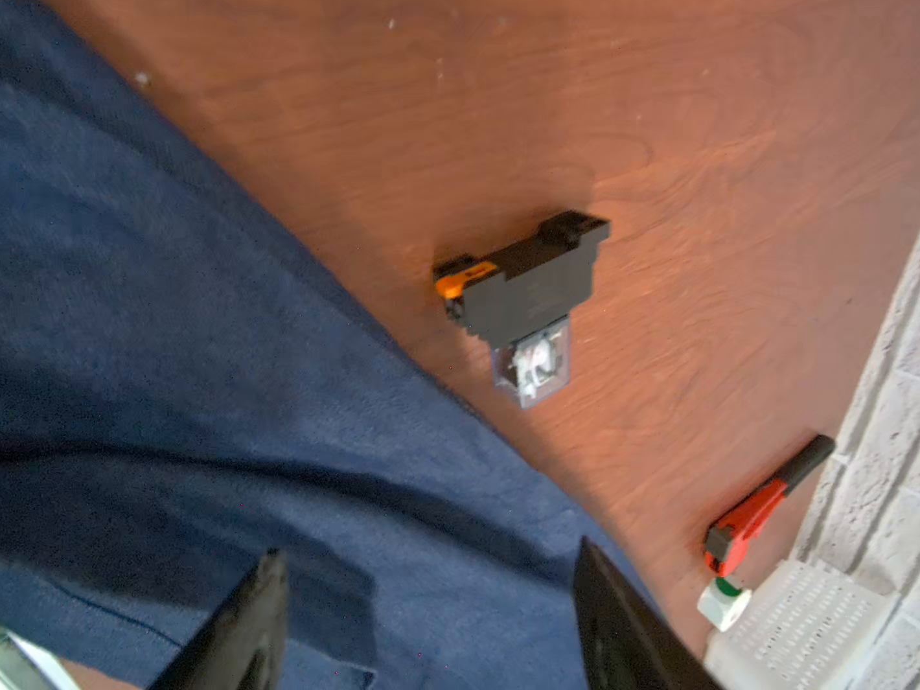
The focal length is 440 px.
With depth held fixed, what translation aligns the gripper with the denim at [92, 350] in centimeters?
left by 8.4 cm / up by 3.2 cm
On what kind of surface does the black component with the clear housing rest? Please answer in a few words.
A reddish-brown wood-grain surface
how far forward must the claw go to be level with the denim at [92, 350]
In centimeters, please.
3.4 cm
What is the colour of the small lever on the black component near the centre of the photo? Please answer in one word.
Orange
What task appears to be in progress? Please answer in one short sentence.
The gripper appears to be positioned to manipulate the cloth or the items on the table.
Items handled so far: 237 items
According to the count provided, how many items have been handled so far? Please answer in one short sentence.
A total of 237 items have been handled so far.
